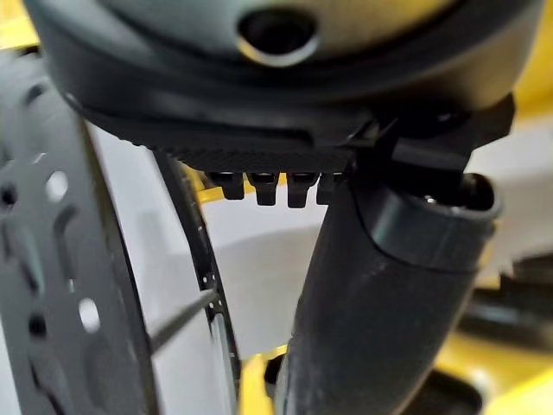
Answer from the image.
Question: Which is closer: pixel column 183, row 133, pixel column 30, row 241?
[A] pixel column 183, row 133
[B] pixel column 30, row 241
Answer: A

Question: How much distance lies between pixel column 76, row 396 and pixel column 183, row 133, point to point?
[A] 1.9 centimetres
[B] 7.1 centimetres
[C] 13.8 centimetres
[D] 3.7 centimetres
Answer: C

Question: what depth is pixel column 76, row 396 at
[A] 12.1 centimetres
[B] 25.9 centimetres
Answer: A

